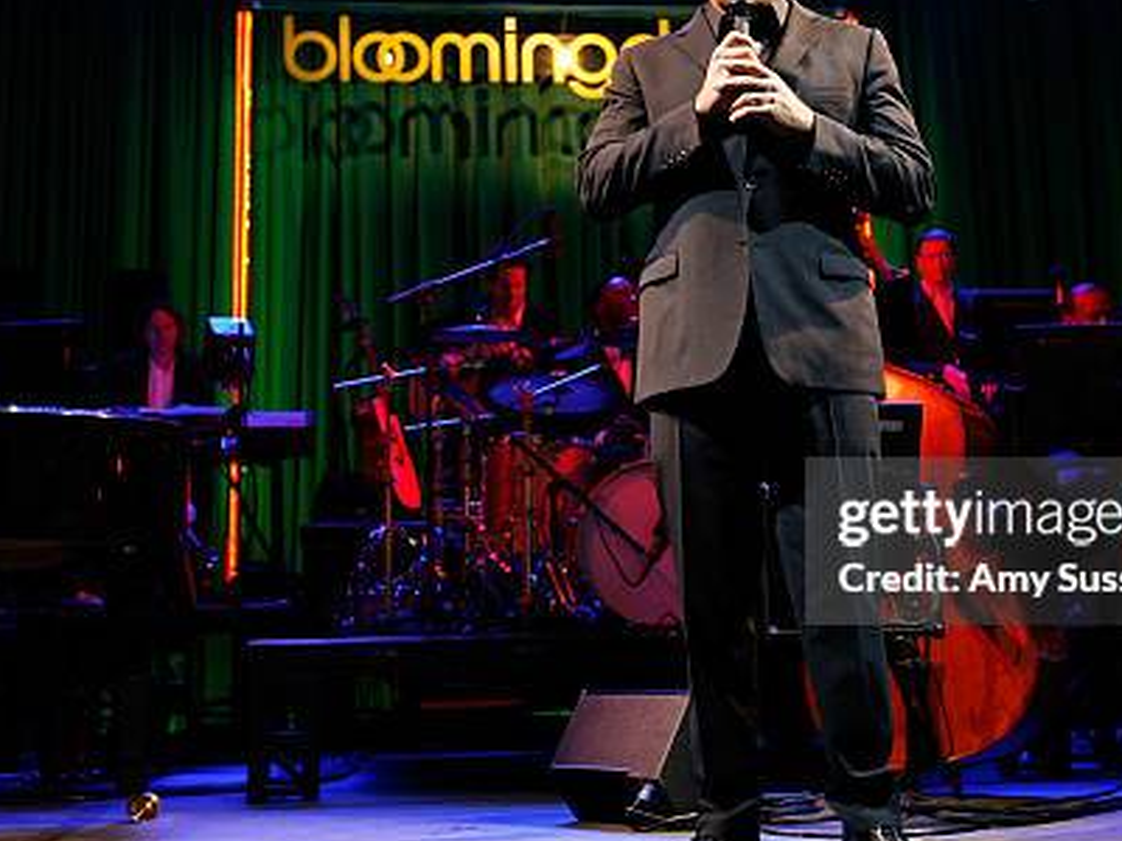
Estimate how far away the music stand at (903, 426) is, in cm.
447.3
